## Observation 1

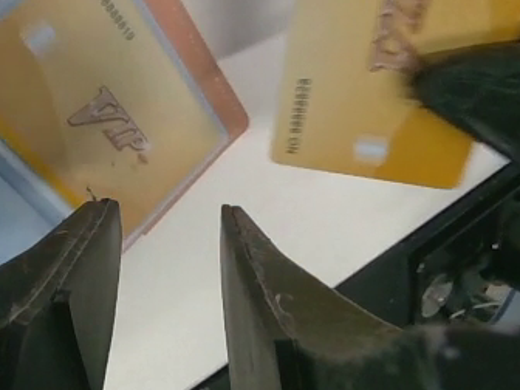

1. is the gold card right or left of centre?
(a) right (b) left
b
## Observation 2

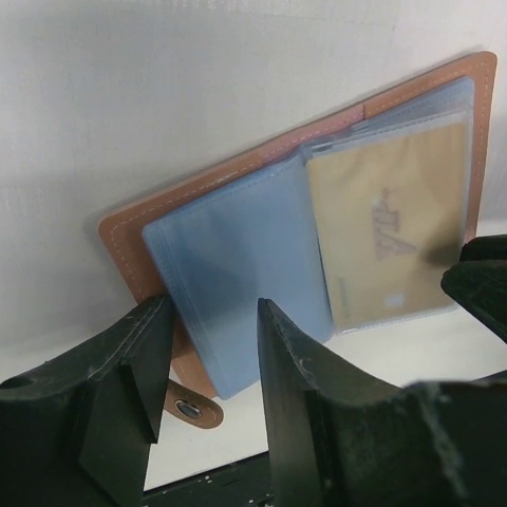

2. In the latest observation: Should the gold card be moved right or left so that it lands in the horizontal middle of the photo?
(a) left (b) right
a
